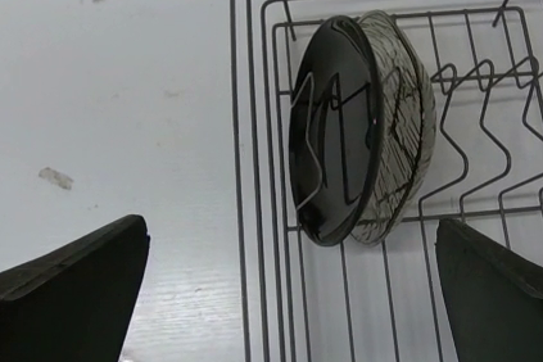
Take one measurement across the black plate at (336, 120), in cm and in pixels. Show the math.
Physical size ≈ 14.0 cm
Opposite edges: (329, 244), (342, 17)
Size in the image = √((342 - 329)² + (244 - 17)²) = 227 px
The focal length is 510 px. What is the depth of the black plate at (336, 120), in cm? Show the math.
Depth = focal length · physical size / size in the image = 510 · 14.0 / 227 = 31.5 cm
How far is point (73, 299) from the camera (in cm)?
10.5
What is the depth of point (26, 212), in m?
0.40
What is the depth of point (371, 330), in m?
0.37
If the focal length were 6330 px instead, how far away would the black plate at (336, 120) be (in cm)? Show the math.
Depth = focal length · physical size / size in the image = 6330 · 14.0 / 227 = 390.4 cm
